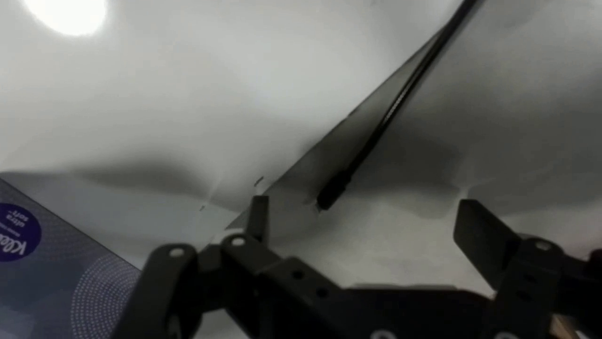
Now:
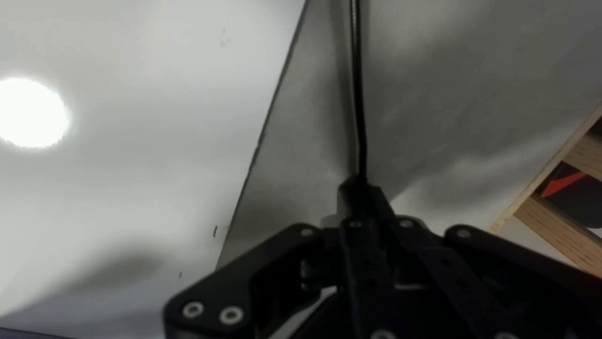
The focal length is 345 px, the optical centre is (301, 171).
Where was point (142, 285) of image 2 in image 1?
[159, 201]
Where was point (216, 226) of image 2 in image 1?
[262, 177]
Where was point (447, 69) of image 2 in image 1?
[557, 127]
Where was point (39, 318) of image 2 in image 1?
[42, 189]
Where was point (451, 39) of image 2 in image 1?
[579, 100]
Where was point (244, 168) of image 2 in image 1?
[320, 133]
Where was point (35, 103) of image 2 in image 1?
out of view
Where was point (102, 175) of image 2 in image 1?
[184, 78]
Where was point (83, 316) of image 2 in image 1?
[85, 205]
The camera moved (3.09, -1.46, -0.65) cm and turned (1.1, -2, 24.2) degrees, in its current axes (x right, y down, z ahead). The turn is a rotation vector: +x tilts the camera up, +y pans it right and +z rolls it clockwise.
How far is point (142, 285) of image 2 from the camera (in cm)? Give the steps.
In image 1: (159, 201)
Lens distortion: small
Corrected for the turn = (159, 201) rotated by (-1.1, 2, -24.2) degrees = (198, 260)
Shift in x = 198 − 142 = 56 px
Pixels from centre = 198 − 301 = -103 px
Depth = (focal length × move right − pixels from centre × move ahead) ÷ shift = (345 × 3.09 − (-103) × (-0.65)) ÷ 56 = (1066.05 − 66.95) ÷ 56 = 999.1 ÷ 56 = 17.8 cm
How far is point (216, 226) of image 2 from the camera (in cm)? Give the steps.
In image 1: (262, 177)
Lens distortion: small
Corrected for the turn = (262, 177) rotated by (-1.1, 2, -24.2) degrees = (281, 196)
Shift in x = 281 − 216 = 65 px
Pixels from centre = 281 − 301 = -20 px
Depth = (focal length × move right − pixels from centre × move ahead) ÷ shift = (345 × 3.09 − (-20) × (-0.65)) ÷ 65 = (1066.05 − 13) ÷ 65 = 1053.05 ÷ 65 = 16.2 cm
